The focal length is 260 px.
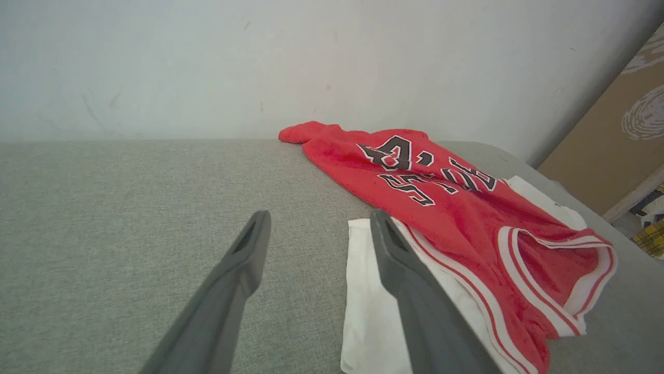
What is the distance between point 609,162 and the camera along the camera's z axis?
72.6cm

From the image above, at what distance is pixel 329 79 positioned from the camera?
48.6 centimetres

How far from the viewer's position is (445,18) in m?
0.482

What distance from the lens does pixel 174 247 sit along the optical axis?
0.193 metres

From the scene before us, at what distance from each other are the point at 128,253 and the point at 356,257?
0.172m

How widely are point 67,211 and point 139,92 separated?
10.42 inches

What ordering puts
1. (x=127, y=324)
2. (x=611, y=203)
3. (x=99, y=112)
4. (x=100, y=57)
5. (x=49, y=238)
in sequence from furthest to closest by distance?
(x=611, y=203), (x=99, y=112), (x=100, y=57), (x=49, y=238), (x=127, y=324)

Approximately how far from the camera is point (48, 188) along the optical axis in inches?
8.54

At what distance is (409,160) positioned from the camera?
0.330 m

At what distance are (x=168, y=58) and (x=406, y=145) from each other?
1.230 ft

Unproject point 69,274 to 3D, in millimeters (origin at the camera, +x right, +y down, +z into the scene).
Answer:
(-172, 62, 161)

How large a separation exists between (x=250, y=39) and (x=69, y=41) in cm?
23.9

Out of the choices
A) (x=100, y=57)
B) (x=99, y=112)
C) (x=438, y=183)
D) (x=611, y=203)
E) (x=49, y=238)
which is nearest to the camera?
(x=49, y=238)

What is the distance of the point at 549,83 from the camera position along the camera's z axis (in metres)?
0.701

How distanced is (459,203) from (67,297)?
330mm

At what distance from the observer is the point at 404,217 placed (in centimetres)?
25.2

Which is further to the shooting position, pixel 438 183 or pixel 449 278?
pixel 438 183

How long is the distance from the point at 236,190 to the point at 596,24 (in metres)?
0.961

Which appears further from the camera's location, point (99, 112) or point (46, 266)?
point (99, 112)

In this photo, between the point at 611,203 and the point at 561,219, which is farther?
the point at 611,203

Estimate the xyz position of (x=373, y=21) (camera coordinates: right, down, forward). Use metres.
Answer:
(0.076, -0.278, 0.441)

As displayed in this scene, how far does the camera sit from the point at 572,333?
18.3 centimetres

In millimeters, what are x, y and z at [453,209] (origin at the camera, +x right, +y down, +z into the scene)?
(132, 31, 273)
